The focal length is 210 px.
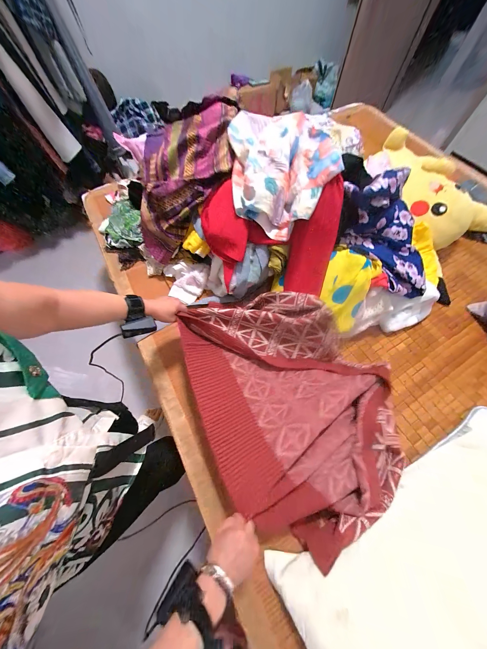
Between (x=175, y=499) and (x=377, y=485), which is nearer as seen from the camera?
(x=377, y=485)

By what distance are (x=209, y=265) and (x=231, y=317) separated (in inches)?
9.30

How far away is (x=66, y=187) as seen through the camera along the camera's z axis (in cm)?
122.7

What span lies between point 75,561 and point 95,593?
550 millimetres

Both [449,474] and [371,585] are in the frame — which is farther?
[449,474]

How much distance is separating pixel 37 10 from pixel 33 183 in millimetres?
706

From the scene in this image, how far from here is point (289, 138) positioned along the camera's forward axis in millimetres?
628

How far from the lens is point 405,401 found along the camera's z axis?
61.8 cm

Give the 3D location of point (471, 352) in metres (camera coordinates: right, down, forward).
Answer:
(0.735, 0.092, 0.669)

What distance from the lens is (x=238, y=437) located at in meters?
0.476

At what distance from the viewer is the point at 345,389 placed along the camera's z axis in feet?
1.811

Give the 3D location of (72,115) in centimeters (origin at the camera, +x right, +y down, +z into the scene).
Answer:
(-84.8, -103.8, 103.3)

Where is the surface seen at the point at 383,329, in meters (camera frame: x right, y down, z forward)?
(0.463, 0.015, 0.690)

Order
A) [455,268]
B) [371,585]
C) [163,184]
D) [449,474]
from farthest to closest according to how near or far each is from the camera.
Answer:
[455,268] → [163,184] → [449,474] → [371,585]

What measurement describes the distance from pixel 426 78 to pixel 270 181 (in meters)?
2.323

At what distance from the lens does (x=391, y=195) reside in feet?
1.848

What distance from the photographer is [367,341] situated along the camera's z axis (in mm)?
696

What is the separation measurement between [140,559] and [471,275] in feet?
5.141

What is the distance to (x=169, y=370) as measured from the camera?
632 mm

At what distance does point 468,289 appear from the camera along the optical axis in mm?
774

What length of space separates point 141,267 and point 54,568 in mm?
801

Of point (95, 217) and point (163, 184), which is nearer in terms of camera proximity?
point (163, 184)

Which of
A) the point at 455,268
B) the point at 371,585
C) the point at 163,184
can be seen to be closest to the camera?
the point at 371,585
